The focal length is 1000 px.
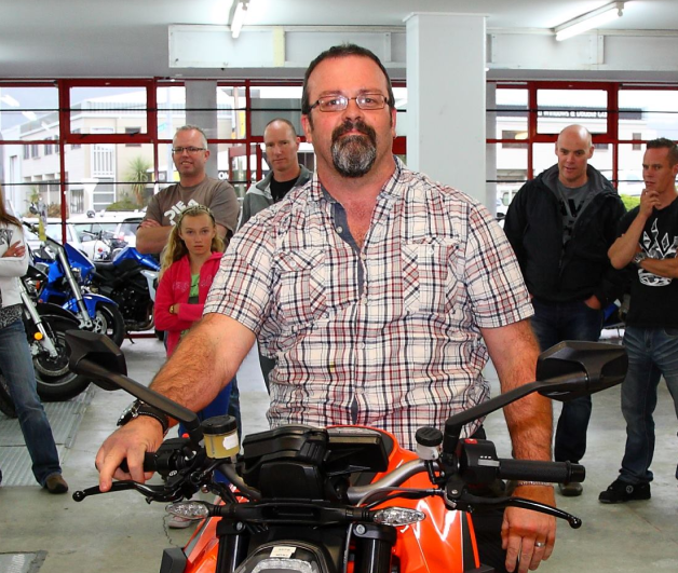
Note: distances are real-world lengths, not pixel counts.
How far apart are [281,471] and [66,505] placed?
400 cm

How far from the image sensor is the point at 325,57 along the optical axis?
6.93 feet

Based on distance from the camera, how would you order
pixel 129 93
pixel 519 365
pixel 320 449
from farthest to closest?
1. pixel 129 93
2. pixel 519 365
3. pixel 320 449

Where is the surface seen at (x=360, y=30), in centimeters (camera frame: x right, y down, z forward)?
(22, -270, 1054)

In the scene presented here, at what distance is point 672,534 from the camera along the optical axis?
14.7 ft

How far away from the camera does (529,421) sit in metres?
1.89

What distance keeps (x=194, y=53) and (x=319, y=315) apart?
29.0 ft

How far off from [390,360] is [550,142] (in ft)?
41.7

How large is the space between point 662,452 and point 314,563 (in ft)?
17.2

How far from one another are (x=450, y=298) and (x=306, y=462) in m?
0.83

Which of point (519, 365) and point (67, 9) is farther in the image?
point (67, 9)

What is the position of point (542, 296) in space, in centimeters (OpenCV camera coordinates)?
(106, 5, 520)

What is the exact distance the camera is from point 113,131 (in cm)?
1340

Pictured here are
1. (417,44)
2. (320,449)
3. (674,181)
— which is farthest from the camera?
(417,44)

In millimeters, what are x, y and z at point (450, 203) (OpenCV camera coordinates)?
(239, -178, 2138)

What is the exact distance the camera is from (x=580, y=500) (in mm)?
5003

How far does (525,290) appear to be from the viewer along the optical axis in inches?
81.0

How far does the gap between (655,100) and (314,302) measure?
1346 cm

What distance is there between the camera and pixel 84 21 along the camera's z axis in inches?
395

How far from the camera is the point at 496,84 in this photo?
14.0 metres

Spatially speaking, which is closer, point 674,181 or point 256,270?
point 256,270

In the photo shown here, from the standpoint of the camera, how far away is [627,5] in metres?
9.65

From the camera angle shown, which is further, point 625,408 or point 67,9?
point 67,9
